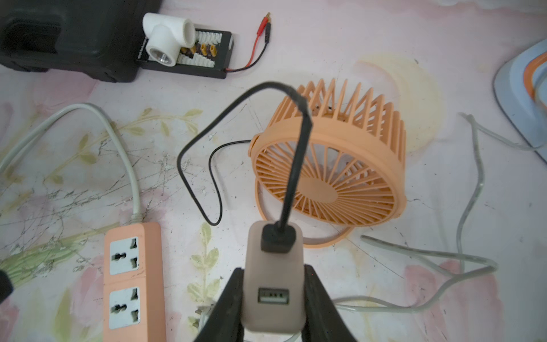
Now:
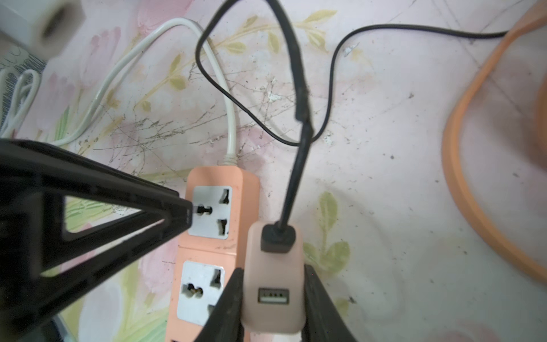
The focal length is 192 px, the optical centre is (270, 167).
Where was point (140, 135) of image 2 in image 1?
[55, 205]
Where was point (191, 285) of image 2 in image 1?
[117, 305]
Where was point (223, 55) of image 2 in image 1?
[127, 136]
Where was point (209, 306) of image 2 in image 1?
[132, 312]
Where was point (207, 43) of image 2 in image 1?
[110, 126]
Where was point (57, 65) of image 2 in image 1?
out of view
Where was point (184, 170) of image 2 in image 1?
[104, 227]
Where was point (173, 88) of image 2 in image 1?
[85, 163]
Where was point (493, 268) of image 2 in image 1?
hidden
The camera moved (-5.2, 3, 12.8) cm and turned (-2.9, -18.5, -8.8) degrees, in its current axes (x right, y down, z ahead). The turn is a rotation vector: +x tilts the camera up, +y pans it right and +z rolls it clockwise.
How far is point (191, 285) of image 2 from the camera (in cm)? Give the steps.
Same point in image 1: (117, 305)
Lens distortion: small, but non-square pixels can throw off triangulation
Estimated depth: about 13.5 cm
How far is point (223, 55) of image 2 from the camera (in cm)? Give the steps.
Same point in image 1: (127, 136)
Lens distortion: small, but non-square pixels can throw off triangulation
Estimated depth: about 20.9 cm
